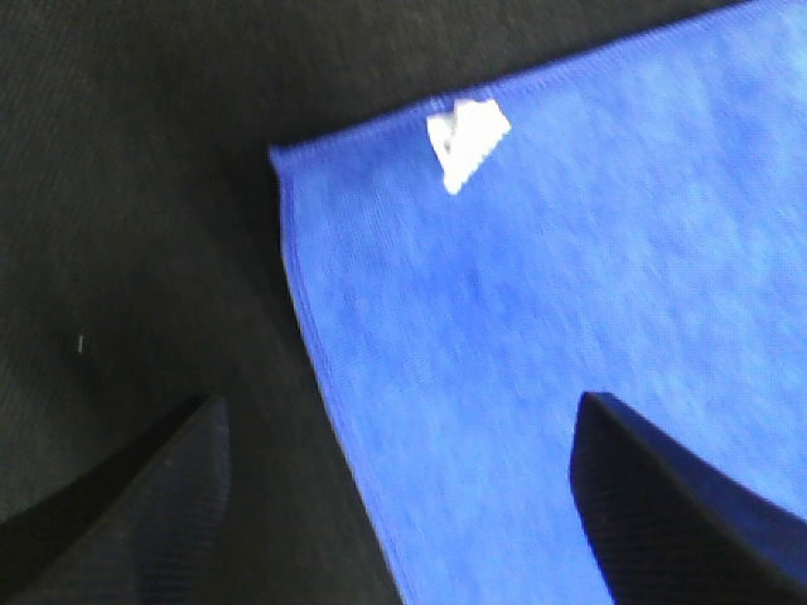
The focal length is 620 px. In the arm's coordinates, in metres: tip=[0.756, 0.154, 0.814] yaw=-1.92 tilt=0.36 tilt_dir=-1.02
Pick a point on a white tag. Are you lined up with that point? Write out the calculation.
White tag: pixel (463, 135)
Spot straight below the gripper: (339, 356)
Offset right in the picture ≈ 0.040 m
Offset up in the picture ≈ 0.070 m
Picture right, in the arm's axes = (cos(yaw), sin(yaw)) = (cos(-1.92), sin(-1.92)) = (-0.342, -0.940)
Picture up, in the arm's axes = (-sin(yaw), cos(yaw)) = (0.940, -0.342)
Move = offset right · picture right + offset up · picture up = 0.040 · (-0.342, -0.940) + 0.070 · (0.940, -0.342) = (0.052, -0.062) m
Target = tip + move = (0.756, 0.154) + (0.052, -0.062) = (0.808, 0.092) m
Length of the move = √(0.052² + (-0.062)²) = 0.081 m
Lined up (within 0.02 m)? 0.081 ≥ 0.02, so no
